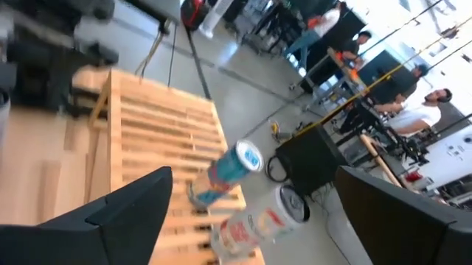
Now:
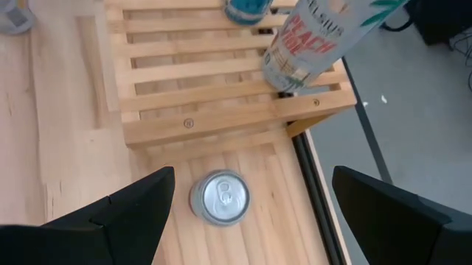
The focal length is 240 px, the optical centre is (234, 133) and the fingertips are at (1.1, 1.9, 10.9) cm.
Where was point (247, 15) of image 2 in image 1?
[203, 203]
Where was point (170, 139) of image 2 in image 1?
out of view
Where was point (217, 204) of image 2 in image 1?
out of view
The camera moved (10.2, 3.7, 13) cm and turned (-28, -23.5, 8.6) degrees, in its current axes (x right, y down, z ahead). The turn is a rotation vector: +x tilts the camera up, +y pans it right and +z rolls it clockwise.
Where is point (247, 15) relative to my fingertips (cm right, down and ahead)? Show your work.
Match in image 1: (203, 203)
Lens distortion: small
Corrected for the turn = (203, 203) rotated by (28, 23.5, -8.6) degrees = (307, 78)
Parallax in y = 78 − 15 = 63 px
Pixels from centre = 78 − 133 = -55 px
Depth = (focal length × move down − pixels from centre × move ahead) / parallax = (240 × 3.7 − (-55) × 13) / 63 = (888 − (-715)) / 63 = 1603 / 63 = 25.4 cm
Right of the camera = (x − centre x) × depth / focal length = (247 − 234) × 25.4 / 240 = 1.4 cm
Down from the camera = (y − centre y) × depth / focal length = (15 − 133) × 25.4 / 240 = -12.5 cm
From the fingertips = (right, down, depth) − fingertips = (1.4, -12.5, 25.4) − (1.1, 1.9, 10.9) = (0.3, -14.4, 14.5) cm
Would the fingertips close on that exact spot? no
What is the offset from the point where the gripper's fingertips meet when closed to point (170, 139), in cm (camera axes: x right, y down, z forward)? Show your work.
Match in image 1: out of view, so can't triangulate
Depth ≈ 22.2 cm
Right of the camera = (x − centre x) × depth / focal length = (170 − 234) × 22.2 / 240 = -5.9 cm
Down from the camera = (y − centre y) × depth / focal length = (139 − 133) × 22.2 / 240 = 0.6 cm
From the fingertips = (right, down, depth) − fingertips = (-5.9, 0.6, 22.2) − (1.1, 1.9, 10.9) = (-7.0, -1.3, 11.3) cm
Would the fingertips close on that exact spot? no
